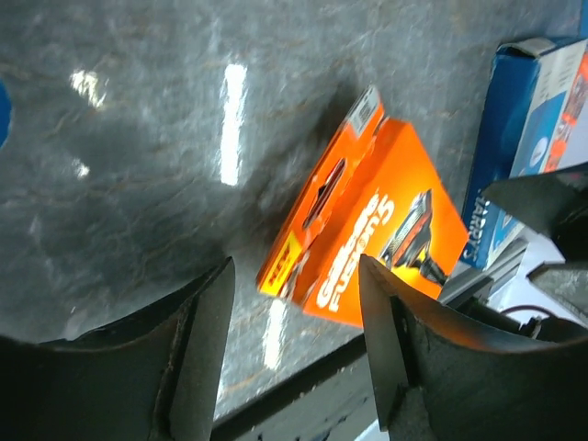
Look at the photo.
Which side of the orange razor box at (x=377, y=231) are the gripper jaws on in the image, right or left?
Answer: left
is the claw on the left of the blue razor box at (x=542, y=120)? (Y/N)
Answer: Y
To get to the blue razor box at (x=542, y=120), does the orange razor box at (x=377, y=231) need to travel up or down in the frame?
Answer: up
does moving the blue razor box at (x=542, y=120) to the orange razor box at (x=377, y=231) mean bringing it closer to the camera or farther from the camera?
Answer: closer
